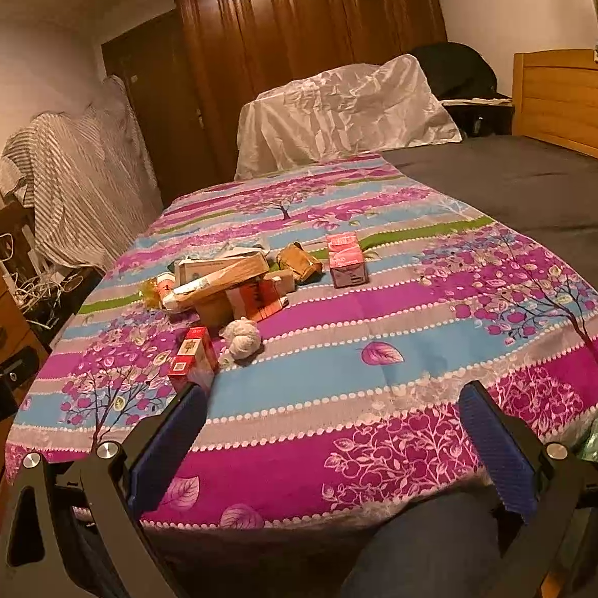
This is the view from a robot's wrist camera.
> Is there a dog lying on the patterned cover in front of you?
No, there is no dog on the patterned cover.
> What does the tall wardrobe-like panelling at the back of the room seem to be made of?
It seems to be made of reddish-brown wood.
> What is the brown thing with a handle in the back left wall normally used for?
Closing off a doorway
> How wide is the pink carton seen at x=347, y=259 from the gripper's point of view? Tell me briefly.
Around 5.7cm, I'd say.
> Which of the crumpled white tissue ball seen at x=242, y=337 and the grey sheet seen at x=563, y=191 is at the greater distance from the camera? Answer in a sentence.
That would be the grey sheet.
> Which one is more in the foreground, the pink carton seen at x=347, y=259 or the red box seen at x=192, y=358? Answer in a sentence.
It looks like the red box is nearer.
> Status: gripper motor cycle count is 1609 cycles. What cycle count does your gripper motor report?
1609 cycles
